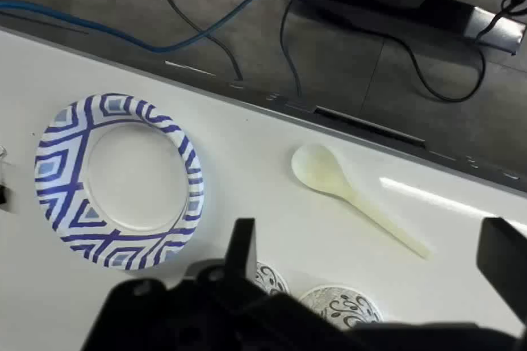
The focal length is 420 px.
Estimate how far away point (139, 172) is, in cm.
37.6
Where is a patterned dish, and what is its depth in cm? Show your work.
Pixel: (125, 246)
Endpoints: (83, 99), (155, 264)
Size in the image = √((155 − 83)² + (264 − 99)²) = 180 px
Actual size ≈ 14.8 cm
Distance = focal length × actual size / size in the image = 420 × 14.8 / 180 = 34.5 cm
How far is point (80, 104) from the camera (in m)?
0.34
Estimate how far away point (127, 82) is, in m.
0.36
